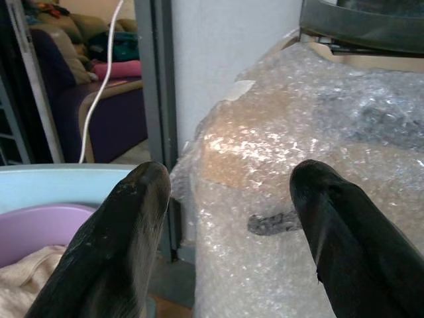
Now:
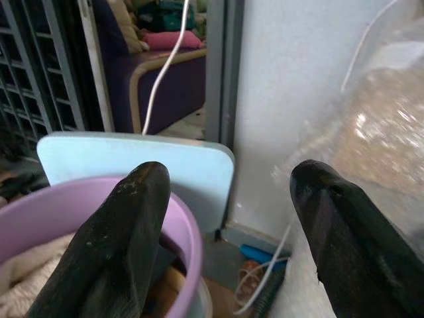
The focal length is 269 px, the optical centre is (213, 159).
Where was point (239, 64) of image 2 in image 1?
[175, 92]
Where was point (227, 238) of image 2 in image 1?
[183, 257]
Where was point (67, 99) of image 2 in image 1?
[10, 133]
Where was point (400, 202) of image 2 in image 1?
[222, 195]
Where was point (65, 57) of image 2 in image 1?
[5, 92]
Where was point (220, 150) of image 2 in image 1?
hidden
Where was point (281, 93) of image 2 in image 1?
hidden
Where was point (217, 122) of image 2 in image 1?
[160, 146]
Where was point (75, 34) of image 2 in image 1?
[15, 69]
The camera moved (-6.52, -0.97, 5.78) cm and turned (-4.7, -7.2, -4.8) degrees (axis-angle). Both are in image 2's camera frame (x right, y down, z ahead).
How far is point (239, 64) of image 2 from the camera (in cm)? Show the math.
In image 1: (175, 92)
Lens distortion: small
Corrected for the turn = (175, 92) rotated by (4.7, 7.2, 4.8) degrees = (215, 67)
Shift in x = 215 - 239 = -24 px
Pixels from centre = 215 - 213 = 2 px
Depth = (focal length × move right - pixels from centre × move ahead) / shift = (269 × (-6.52) - 2 × 5.78) / (-24) = (-1753.88 - 11.56) / (-24) = -1765.44 / (-24) = 73.6 cm
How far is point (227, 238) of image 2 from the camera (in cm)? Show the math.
In image 1: (183, 257)
Lens distortion: small
Corrected for the turn = (183, 257) rotated by (4.7, 7.2, 4.8) degrees = (210, 231)
Shift in x = 210 - 227 = -17 px
Pixels from centre = 210 - 213 = -3 px
Depth = (focal length × move right - pixels from centre × move ahead) / shift = (269 × (-6.52) - (-3) × 5.78) / (-17) = (-1753.88 - (-17.34)) / (-17) = -1736.54 / (-17) = 102.1 cm
